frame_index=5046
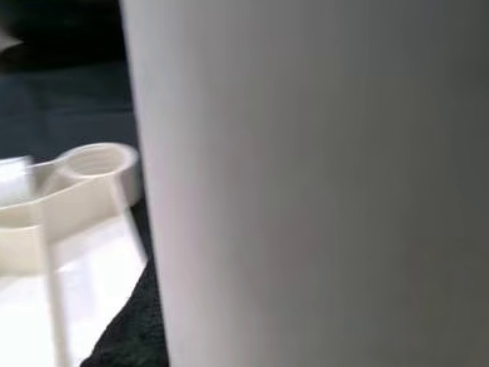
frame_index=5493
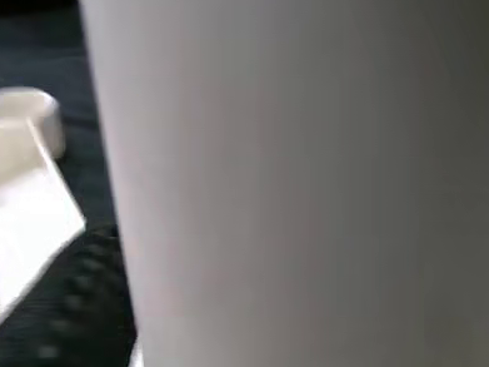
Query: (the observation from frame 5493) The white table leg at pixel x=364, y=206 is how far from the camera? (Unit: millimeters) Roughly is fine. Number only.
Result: 49
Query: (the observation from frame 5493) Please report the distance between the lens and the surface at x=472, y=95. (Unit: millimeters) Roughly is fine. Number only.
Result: 45
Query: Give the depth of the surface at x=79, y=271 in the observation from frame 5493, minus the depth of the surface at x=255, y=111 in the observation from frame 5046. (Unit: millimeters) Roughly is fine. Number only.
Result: 23
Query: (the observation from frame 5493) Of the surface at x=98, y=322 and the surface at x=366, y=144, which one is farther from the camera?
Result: surface at x=98, y=322
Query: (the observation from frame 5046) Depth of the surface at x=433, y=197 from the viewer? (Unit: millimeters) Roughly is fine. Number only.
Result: 49
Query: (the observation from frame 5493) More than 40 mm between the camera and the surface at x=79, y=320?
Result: yes
